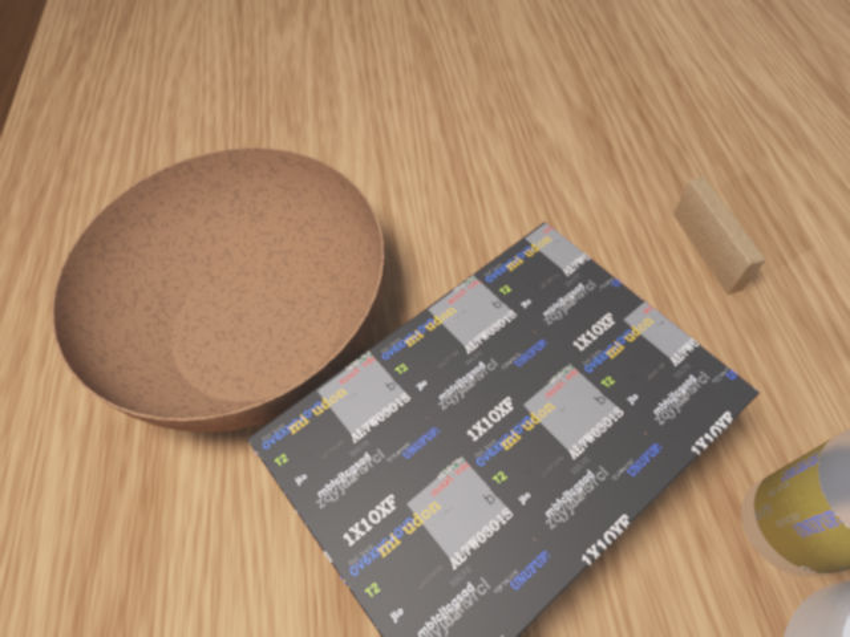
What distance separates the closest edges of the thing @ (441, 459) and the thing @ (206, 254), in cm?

0.4 cm

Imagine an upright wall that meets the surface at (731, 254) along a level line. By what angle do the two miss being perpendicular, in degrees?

90°

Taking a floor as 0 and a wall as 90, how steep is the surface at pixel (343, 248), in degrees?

48°

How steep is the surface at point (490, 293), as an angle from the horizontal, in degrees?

0°

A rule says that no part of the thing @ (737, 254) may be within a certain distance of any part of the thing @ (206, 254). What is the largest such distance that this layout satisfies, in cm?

20.3 cm

